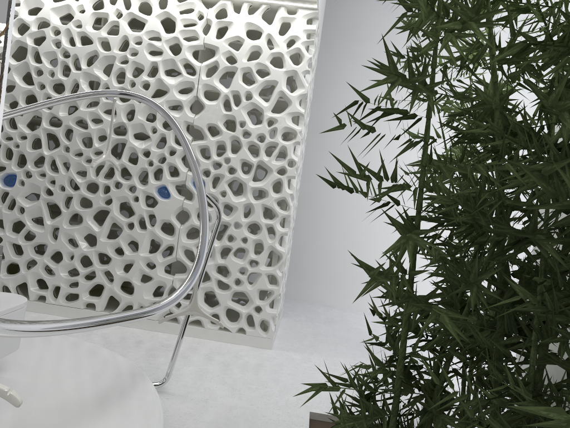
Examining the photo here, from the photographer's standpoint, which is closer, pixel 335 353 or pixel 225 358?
pixel 225 358

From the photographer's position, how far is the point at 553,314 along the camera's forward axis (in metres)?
1.32

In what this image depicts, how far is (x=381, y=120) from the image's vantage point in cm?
665

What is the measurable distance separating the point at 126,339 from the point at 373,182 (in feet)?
12.5

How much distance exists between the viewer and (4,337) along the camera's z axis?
2715 millimetres

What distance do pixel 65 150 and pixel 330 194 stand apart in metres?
3.39

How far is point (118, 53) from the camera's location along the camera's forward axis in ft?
15.0

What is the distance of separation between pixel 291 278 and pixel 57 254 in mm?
2969

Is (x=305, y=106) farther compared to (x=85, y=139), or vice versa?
(x=85, y=139)

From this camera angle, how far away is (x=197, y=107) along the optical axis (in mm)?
4942

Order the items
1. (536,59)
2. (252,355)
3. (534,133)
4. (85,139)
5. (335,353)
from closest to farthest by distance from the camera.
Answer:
(536,59)
(534,133)
(252,355)
(335,353)
(85,139)

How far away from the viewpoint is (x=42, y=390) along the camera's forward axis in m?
2.79

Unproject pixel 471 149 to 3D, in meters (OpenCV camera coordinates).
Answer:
(0.84, -0.29, 2.22)

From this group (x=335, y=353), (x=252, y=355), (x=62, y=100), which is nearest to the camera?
(x=62, y=100)

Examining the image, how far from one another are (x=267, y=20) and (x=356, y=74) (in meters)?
2.10

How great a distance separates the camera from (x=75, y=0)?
15.4 feet

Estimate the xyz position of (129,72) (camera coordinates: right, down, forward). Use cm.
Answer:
(-145, -132, 459)

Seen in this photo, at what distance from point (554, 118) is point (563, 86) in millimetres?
394

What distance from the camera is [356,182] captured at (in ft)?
22.0

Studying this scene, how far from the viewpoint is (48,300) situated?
4687mm

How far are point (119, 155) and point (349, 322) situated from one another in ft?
11.1

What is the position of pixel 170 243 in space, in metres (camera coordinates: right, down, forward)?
(-1.06, 0.27, 4.59)

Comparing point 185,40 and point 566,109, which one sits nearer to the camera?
point 566,109
